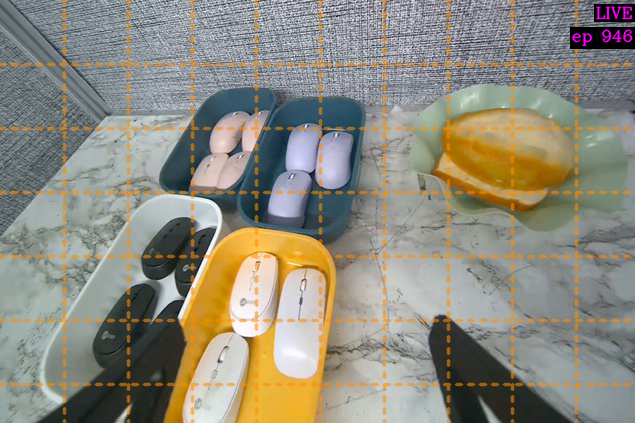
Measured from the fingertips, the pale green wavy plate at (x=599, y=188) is 37.3 cm away.
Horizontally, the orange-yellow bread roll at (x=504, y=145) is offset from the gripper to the right.
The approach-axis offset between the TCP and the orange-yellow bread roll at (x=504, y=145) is 23.0 cm.
